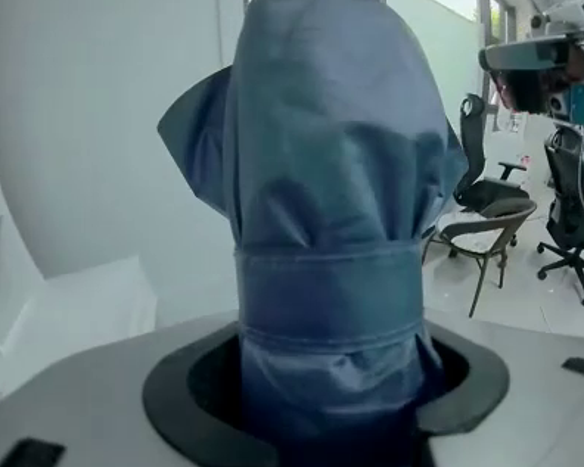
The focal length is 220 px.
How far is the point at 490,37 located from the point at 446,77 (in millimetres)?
1058

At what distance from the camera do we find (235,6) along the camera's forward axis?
23.05 inches

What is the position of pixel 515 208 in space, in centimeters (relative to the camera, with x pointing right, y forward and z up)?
(128.8, 91.3, 10.1)

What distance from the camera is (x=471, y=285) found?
4.178 feet

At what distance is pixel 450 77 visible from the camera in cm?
140.6

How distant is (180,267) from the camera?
1.038 metres

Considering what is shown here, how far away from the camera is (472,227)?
845mm

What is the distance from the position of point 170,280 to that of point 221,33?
1.095 metres

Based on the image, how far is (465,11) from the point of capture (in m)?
1.091

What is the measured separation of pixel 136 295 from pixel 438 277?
5.600ft

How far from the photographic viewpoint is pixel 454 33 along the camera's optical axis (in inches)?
46.87

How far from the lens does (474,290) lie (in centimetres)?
123.1

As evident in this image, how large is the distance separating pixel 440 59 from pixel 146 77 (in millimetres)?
2126

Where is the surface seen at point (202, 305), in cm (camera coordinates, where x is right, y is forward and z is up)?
(-47.4, 116.4, -38.7)

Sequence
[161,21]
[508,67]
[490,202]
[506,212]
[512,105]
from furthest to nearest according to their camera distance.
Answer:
[490,202] → [506,212] → [161,21] → [512,105] → [508,67]

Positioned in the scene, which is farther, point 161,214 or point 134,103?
point 161,214

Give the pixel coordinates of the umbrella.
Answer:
(329, 165)

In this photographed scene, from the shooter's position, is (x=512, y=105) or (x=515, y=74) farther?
(x=512, y=105)
